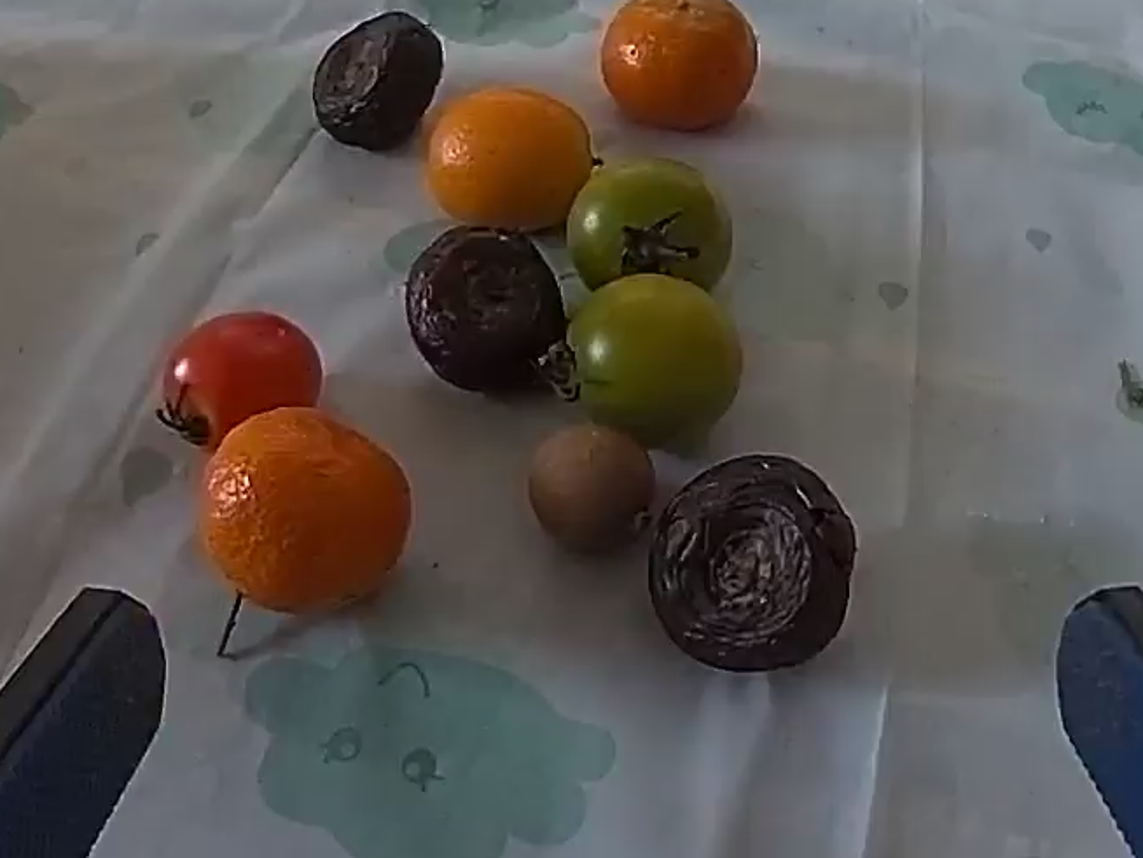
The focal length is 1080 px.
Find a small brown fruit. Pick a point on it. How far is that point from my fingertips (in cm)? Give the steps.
Where the fingertips would meet: pixel (622, 583), depth ≈ 12.9 cm
Small brown fruit: pixel (586, 484), depth ≈ 19.4 cm
Ahead = object depth - fingertip depth = 19.4 - 12.9 = 6.5 cm
Right of the fingertips ≈ -0.6 cm
Down from the fingertips ≈ 0.0 cm
Distance = sqrt(ahead^2 + right^2 + down^2) = sqrt(6.5^2 + (-0.6)^2 + 0.0^2) = 6.5 cm
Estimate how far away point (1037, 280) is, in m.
0.258
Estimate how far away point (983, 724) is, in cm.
18.1
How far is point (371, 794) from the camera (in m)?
0.172
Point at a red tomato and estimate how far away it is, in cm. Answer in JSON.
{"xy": [236, 366], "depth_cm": 20.4}
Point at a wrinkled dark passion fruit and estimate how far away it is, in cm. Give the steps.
Pixel: (373, 89)
Edge pixels: (345, 142), (409, 14)
Size in the image = sqrt((409 - 345)^2 + (142 - 14)^2) = 143 px
True size ≈ 3.8 cm
Distance from the camera = focal length * true size / size in the image = 1080 * 3.8 / 143 = 28.7 cm
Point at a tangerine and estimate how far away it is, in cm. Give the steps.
Pixel: (673, 49)
Edge pixels: (600, 57), (757, 57)
Size in the image = 757 - 600 = 157 px
True size ≈ 4.2 cm
Distance from the camera = focal length * true size / size in the image = 1080 * 4.2 / 157 = 28.9 cm
